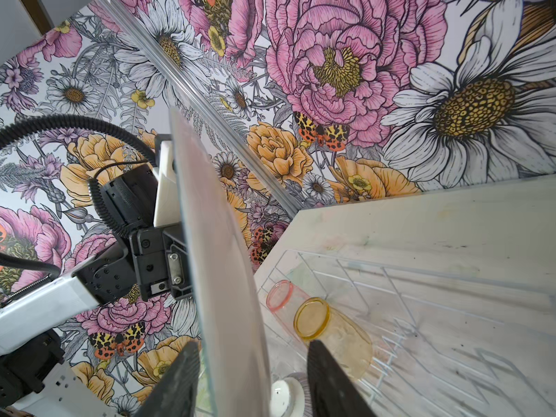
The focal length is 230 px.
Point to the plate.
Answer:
(218,253)

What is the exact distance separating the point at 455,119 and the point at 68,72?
0.979 m

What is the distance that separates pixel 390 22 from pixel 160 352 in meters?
0.963

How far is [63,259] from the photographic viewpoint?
614mm

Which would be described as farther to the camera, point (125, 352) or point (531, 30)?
point (125, 352)

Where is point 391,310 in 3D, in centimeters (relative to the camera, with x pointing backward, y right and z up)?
(-39.5, 18.2, -15.6)

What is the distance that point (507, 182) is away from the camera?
43.6cm

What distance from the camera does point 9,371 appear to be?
0.269m

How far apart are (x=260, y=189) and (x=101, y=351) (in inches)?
28.69

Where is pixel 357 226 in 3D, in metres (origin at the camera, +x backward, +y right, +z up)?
(-0.614, 0.195, -0.044)

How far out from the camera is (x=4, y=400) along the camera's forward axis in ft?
0.875

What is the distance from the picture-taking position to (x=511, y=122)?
1.275 ft

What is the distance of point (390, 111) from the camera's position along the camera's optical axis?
0.478m

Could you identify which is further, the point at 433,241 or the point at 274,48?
the point at 274,48

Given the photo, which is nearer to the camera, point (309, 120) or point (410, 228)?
point (410, 228)

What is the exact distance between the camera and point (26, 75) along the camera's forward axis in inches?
23.94

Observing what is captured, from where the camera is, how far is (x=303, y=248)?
28.01 inches

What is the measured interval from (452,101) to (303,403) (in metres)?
0.474
